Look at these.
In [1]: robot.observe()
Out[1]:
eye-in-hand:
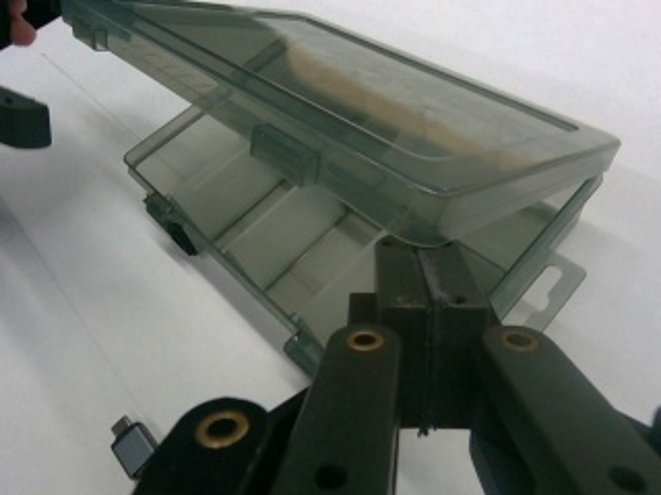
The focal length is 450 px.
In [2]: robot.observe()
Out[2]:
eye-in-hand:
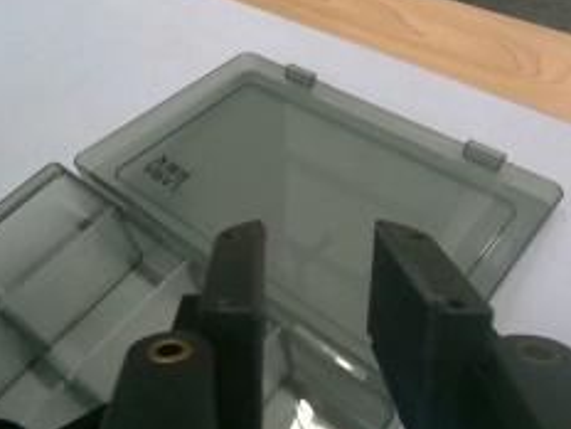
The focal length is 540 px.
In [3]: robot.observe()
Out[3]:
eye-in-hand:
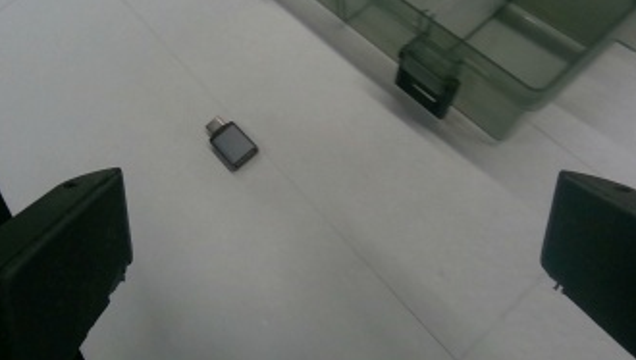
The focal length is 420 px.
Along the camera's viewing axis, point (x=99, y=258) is 7.6 cm out.
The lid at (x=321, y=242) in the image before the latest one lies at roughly 26.1 cm from the camera.
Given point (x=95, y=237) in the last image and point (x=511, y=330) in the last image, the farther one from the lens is point (x=511, y=330) in the last image.
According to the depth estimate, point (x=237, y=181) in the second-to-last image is 28.8 cm from the camera.
